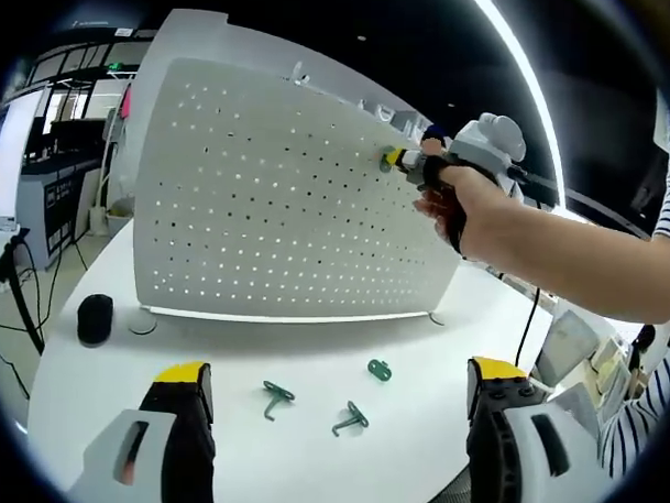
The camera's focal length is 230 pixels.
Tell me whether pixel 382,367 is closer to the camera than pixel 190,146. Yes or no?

No

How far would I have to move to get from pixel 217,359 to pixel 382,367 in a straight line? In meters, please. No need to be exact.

0.25 metres

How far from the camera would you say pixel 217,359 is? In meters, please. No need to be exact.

0.27 metres

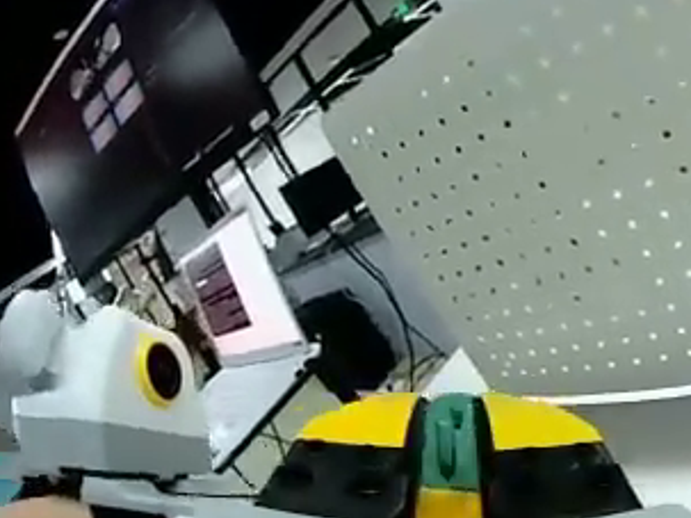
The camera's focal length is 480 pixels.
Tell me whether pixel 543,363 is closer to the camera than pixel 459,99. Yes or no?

No

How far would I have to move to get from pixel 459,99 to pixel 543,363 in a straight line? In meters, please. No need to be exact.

0.27 metres

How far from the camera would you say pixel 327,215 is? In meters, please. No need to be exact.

2.99 metres

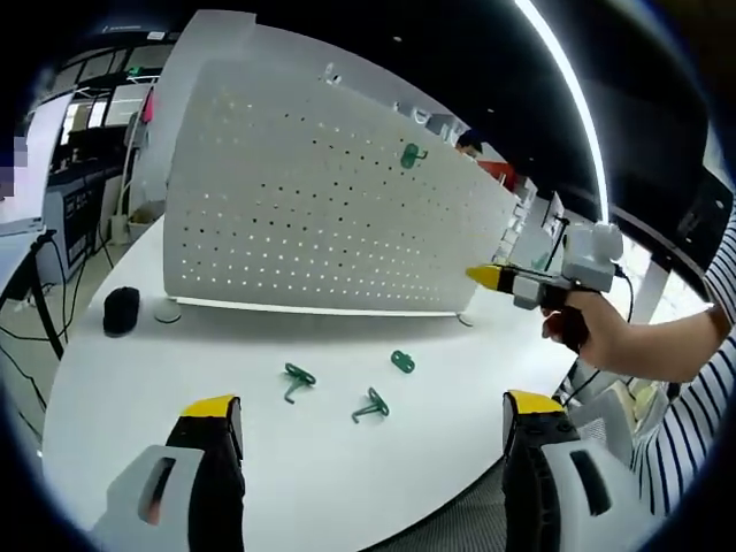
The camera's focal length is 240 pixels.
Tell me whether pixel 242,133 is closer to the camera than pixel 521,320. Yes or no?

Yes

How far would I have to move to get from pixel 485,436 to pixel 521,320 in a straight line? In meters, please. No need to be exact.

0.72 metres

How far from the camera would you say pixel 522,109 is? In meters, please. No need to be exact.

2.06 metres

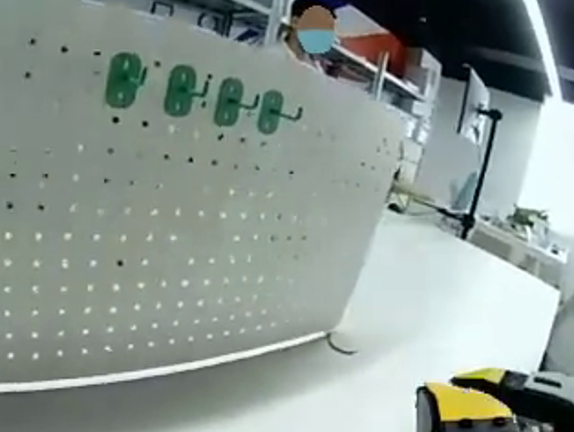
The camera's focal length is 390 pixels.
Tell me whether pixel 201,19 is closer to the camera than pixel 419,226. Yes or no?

No

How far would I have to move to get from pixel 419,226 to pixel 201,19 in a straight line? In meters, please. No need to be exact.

2.33 metres

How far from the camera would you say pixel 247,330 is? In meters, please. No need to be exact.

0.48 metres

